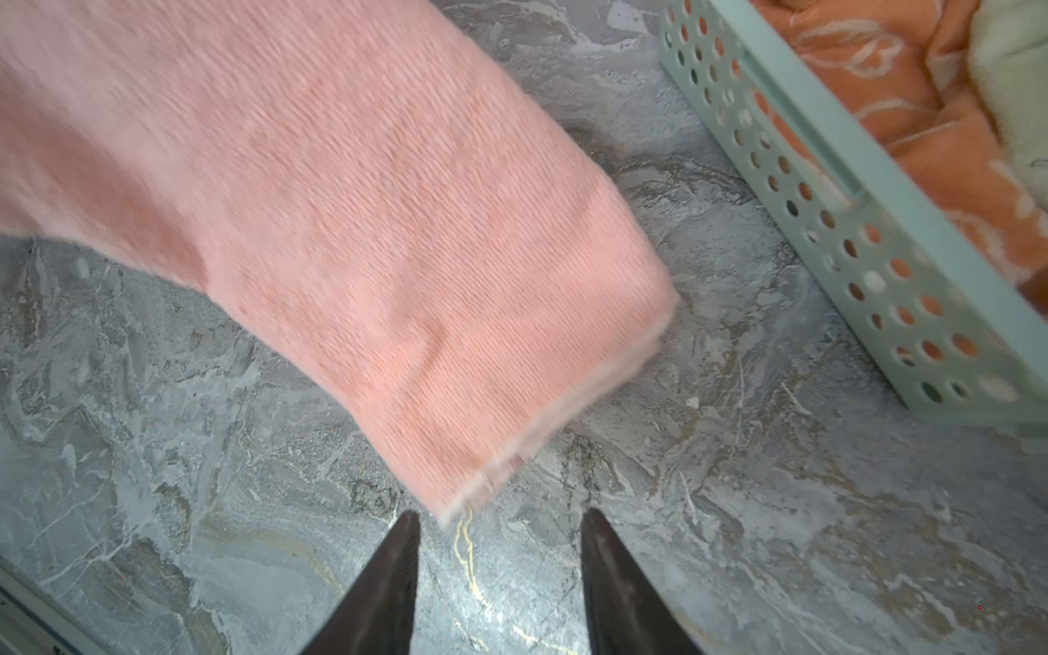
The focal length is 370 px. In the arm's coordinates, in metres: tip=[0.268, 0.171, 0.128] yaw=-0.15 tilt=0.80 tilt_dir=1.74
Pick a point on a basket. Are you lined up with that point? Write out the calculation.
Basket: pixel (926, 342)
Where the gripper would land if it went straight down: (561, 480)
Offset right in the image: about 0.145 m
Offset up in the image: about 0.052 m
Image right, in the arm's axes = (cos(yaw), sin(yaw)) = (cos(-0.15), sin(-0.15)) = (0.989, -0.149)
Image up, in the arm's axes = (-sin(yaw), cos(yaw)) = (0.149, 0.989)
Move = offset right * image right + offset up * image up = 0.145 * (0.989, -0.149) + 0.052 * (0.149, 0.989) = (0.151, 0.030) m
New position = tip + move = (0.268, 0.171) + (0.151, 0.030) = (0.419, 0.201) m
Distance to move = sqrt(0.151^2 + 0.030^2) = 0.154 m
Lined up (within 0.02 m)? 0.154 >= 0.02, so no
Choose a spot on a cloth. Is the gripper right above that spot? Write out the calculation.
Cloth: pixel (303, 155)
Where the gripper would land if it went straight down: (561, 480)
Offset right in the image: about -0.065 m
Offset up in the image: about 0.111 m
Image right, in the arm's axes = (cos(yaw), sin(yaw)) = (cos(-0.15), sin(-0.15)) = (0.989, -0.149)
Image up, in the arm's axes = (-sin(yaw), cos(yaw)) = (0.149, 0.989)
Move = offset right * image right + offset up * image up = -0.065 * (0.989, -0.149) + 0.111 * (0.149, 0.989) = (-0.048, 0.119) m
New position = tip + move = (0.268, 0.171) + (-0.048, 0.119) = (0.220, 0.290) m
Distance to move = sqrt((-0.048)^2 + 0.119^2) = 0.128 m
Lined up (within 0.02 m)? 0.128 >= 0.02, so no
